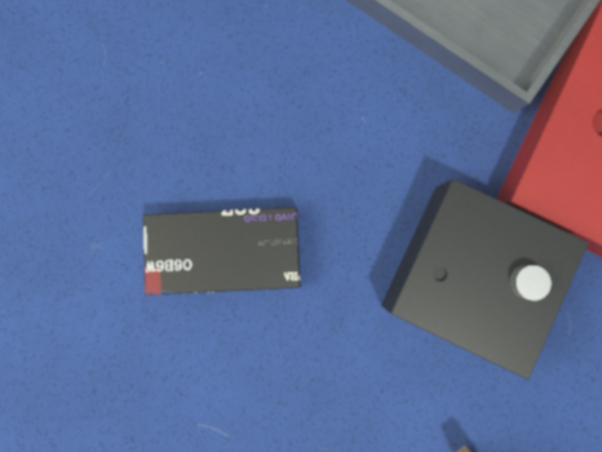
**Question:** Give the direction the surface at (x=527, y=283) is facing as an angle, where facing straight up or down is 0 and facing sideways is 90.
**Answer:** 0 degrees

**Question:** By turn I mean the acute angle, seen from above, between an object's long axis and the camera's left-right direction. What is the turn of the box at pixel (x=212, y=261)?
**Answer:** 3 degrees

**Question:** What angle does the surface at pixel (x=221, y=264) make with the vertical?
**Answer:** 90 degrees

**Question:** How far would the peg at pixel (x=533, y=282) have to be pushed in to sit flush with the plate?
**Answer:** 1 centimeter

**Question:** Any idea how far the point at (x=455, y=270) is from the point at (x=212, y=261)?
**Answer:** 14 centimeters

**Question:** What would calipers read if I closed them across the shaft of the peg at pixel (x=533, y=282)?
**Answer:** 2 centimeters

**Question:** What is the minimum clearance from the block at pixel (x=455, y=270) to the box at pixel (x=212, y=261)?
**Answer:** 5 centimeters

